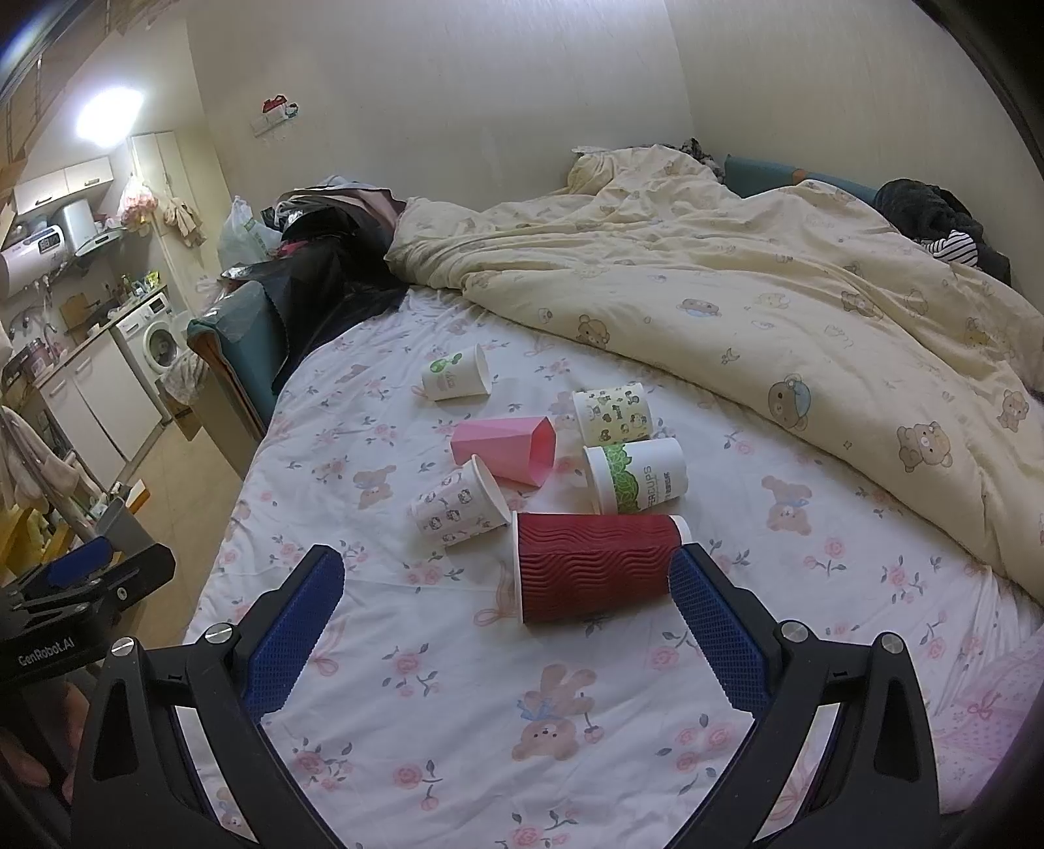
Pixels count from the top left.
Input: Find which of the red ribbed cup seen at (594,565) and the green-banded white cup seen at (637,484) lies farther from the camera.
Output: The green-banded white cup is deeper.
Input: Find which of the panda-print cup seen at (457,513) and the pink cup seen at (506,451) lies farther from the camera.
Output: The pink cup is deeper.
Input: Find which of the patterned cream cup seen at (614,409) and the green logo lies farther from the camera.
Output: The green logo is deeper.
Input: Guess how far the cream bear-print duvet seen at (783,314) is from the lens. No need to be exact.
Output: Somewhere near 40 centimeters.
Input: how wide the pink cup seen at (506,451) is? No need to be exact.
Output: Somewhere near 6 centimeters.
